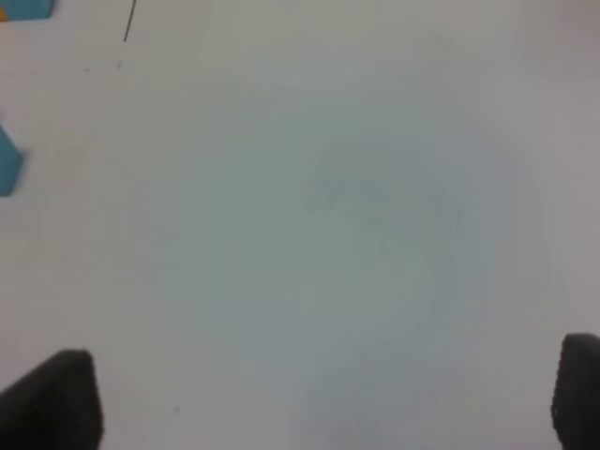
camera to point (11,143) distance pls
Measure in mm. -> 448
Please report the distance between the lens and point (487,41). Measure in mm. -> 546
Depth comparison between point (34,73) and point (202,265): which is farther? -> point (34,73)
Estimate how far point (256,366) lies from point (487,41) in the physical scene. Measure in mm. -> 380
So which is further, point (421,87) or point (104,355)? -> point (421,87)
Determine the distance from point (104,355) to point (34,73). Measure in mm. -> 294
